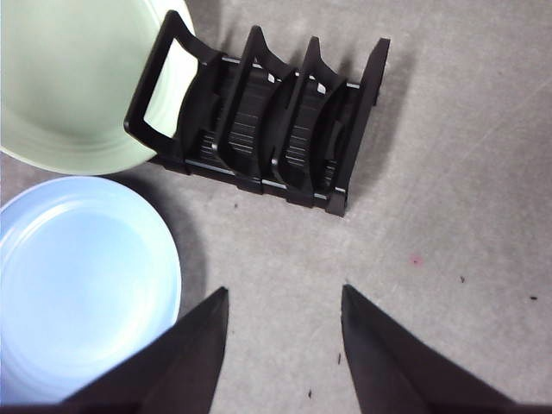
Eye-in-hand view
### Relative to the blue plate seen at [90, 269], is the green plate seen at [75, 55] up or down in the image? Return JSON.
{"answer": "up"}

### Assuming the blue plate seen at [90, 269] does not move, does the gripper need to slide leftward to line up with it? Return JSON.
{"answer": true}

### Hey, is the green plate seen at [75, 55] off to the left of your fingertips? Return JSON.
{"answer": true}

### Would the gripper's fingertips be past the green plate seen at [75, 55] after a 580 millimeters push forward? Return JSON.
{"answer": true}

